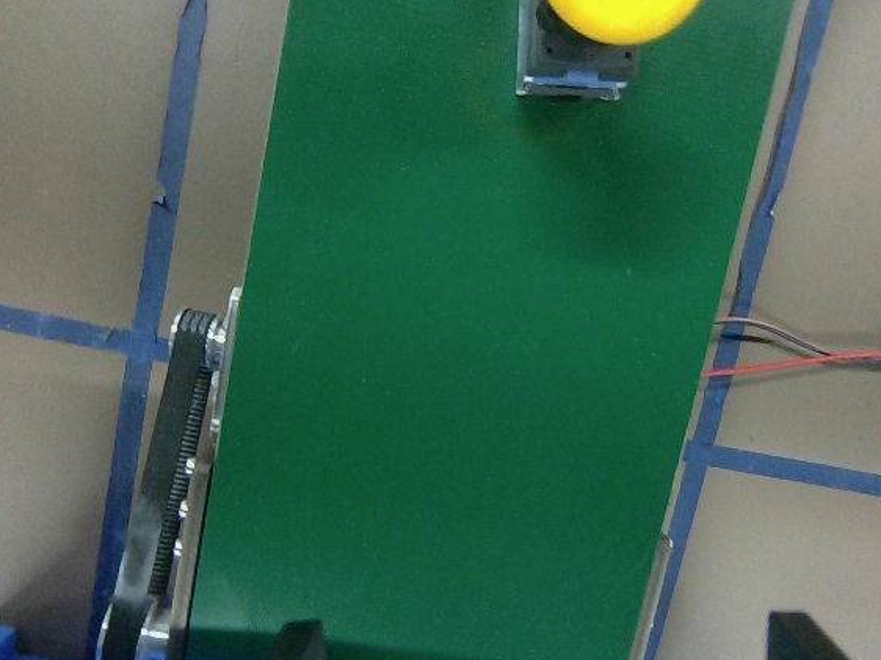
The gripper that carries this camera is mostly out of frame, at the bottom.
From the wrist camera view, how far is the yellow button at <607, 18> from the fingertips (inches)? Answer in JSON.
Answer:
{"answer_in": 5.4}
